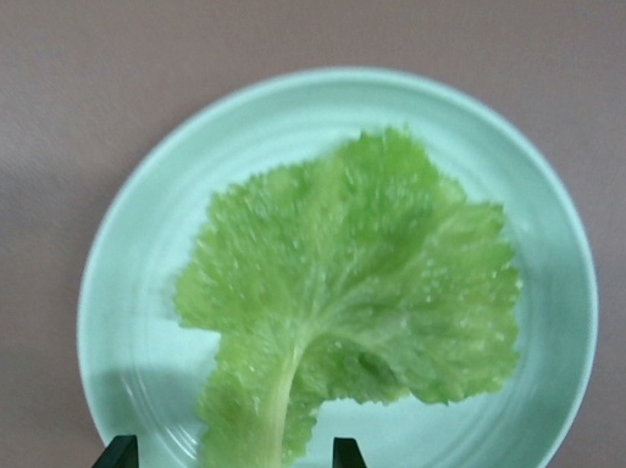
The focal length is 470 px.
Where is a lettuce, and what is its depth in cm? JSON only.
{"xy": [358, 305], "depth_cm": 17.7}
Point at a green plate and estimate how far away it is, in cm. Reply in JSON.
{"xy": [138, 315], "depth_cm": 19.0}
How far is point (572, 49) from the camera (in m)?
0.19
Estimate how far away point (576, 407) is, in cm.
19.0
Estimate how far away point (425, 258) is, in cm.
17.5
